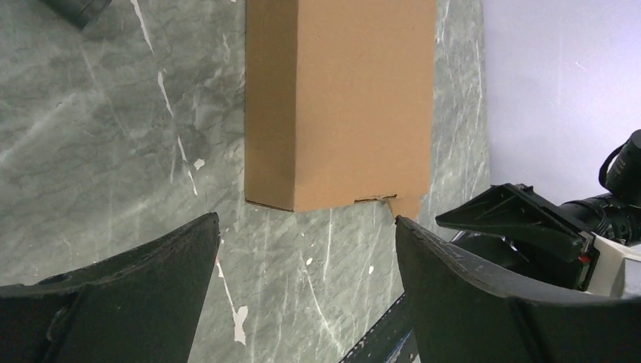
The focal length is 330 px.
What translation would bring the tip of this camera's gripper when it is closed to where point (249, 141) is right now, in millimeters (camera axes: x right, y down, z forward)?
(-47, -49, 97)

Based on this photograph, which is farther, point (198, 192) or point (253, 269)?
point (253, 269)

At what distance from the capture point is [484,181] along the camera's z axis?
2.135ft

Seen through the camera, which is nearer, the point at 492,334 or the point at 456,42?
the point at 492,334

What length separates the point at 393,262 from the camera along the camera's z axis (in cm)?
42.2

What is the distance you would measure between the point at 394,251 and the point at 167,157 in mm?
305

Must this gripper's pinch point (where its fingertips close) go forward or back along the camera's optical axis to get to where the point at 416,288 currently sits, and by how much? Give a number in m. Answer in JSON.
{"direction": "back", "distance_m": 0.033}

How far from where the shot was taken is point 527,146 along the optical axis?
2.181 ft

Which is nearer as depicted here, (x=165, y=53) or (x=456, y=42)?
(x=165, y=53)

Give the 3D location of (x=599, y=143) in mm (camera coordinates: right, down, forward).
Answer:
(508, -73, 585)

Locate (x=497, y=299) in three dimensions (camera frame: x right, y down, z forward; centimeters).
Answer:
(3.6, 2.3, 6.5)

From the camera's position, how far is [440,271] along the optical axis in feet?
0.311

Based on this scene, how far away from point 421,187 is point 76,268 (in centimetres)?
28.0

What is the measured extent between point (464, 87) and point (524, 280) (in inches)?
21.16

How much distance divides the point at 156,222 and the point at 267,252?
0.095 metres

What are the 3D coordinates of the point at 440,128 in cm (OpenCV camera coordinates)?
(18.2, -8.2, 49.2)

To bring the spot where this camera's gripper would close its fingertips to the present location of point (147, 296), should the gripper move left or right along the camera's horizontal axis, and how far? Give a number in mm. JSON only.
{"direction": "left", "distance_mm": 41}

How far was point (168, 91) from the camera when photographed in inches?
8.19

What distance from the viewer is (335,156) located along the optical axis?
23.4 centimetres

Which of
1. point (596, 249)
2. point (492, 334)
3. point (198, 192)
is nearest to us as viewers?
point (492, 334)

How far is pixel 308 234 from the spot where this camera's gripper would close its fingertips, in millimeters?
161

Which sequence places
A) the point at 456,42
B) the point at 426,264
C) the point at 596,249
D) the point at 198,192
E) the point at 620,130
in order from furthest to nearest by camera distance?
the point at 620,130
the point at 456,42
the point at 596,249
the point at 198,192
the point at 426,264

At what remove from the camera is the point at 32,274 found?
167mm

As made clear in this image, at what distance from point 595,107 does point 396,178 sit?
1.709 ft

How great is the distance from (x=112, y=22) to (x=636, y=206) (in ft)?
1.474

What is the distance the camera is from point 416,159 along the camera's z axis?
31.3 cm

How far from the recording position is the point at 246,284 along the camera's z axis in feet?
0.860
